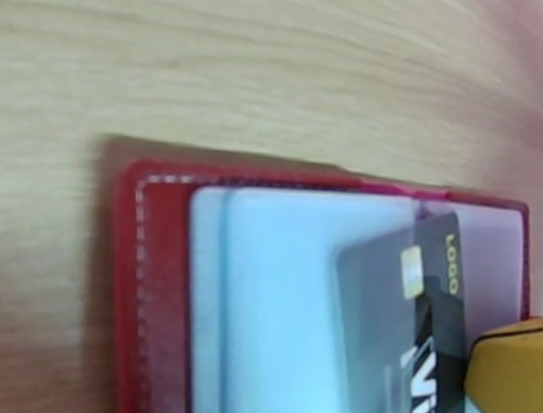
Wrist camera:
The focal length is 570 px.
If you measured straight from point [512, 23] to the card seen at [413, 409] with a ruler, what would you get? 16.0 cm
At what distance from the camera does point [462, 178] appear? 16.4 cm
Check whether point [350, 298] lies at a greater depth than point [512, 23]. Answer yes or no. no
What's the camera's distance to the card seen at [413, 409]? 12.8 cm
hey which is further back, point [200, 265] or point [325, 21] point [325, 21]
Using depth, how far is point [169, 3] from point [350, 298]? 6.5 cm
I'd like the distance from the camera to point [106, 3]. 8.9 cm
Estimate the distance from the camera to point [169, 3]. 9.8 cm
